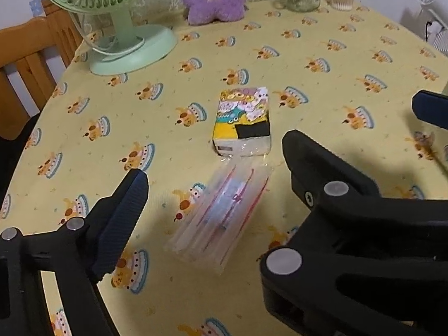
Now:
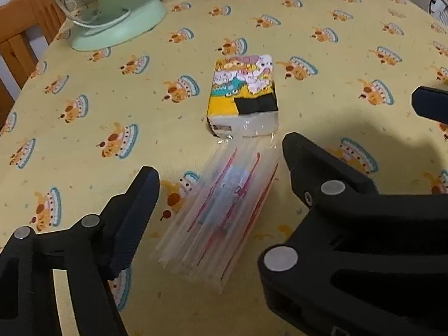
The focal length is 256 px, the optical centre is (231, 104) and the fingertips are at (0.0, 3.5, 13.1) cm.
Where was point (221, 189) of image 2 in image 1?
[222, 196]
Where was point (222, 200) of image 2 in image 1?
[223, 205]
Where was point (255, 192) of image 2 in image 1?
[249, 199]
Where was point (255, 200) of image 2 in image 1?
[249, 205]
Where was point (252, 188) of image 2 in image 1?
[247, 196]
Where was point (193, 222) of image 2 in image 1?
[199, 221]
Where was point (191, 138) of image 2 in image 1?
[199, 156]
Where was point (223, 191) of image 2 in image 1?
[224, 197]
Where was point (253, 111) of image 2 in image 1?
[249, 135]
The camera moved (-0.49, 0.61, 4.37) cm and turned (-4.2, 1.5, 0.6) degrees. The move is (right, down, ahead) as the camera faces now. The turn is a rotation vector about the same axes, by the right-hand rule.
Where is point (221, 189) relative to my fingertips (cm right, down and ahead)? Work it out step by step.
In image 1: (222, 196)
Lens distortion: too large to triangulate
Depth by eye ≈ 13.9 cm
Right of the camera ≈ -0.6 cm
Down from the camera ≈ 4.8 cm
Offset = (right, down, depth) − fingertips = (-0.6, 4.8, 13.9) − (0.0, 3.5, 13.1) = (-0.6, 1.3, 0.8) cm
If I closed now, would that point be between the fingertips? maybe
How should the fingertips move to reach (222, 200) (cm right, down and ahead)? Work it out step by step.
In image 1: (223, 205)
Lens distortion: too large to triangulate
Depth by eye ≈ 13.4 cm
Right of the camera ≈ -0.5 cm
Down from the camera ≈ 5.3 cm
Offset = (right, down, depth) − fingertips = (-0.5, 5.3, 13.4) − (0.0, 3.5, 13.1) = (-0.5, 1.8, 0.3) cm
If I closed now, would that point be between the fingertips? no
